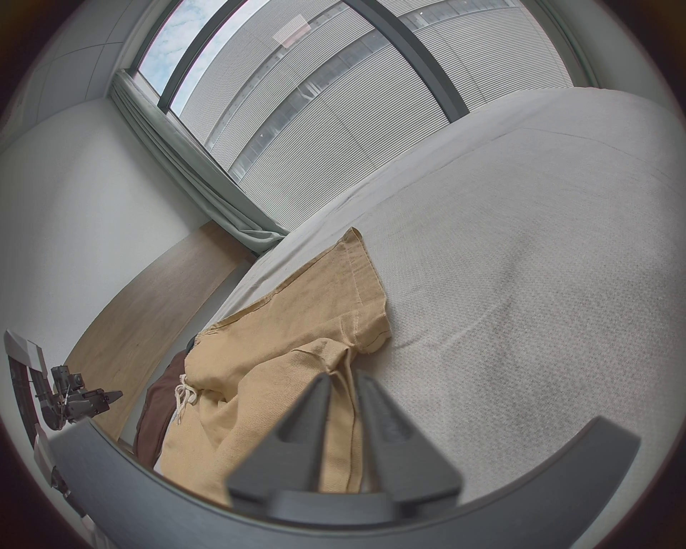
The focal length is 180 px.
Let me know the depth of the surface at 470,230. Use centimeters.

~12.9 centimeters.

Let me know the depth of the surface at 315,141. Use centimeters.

~91.4 centimeters.

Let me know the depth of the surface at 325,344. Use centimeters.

~9.3 centimeters.

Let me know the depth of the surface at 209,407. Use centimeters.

~15.9 centimeters.

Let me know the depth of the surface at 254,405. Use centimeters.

~7.8 centimeters.

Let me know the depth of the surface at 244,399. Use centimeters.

~8.5 centimeters.

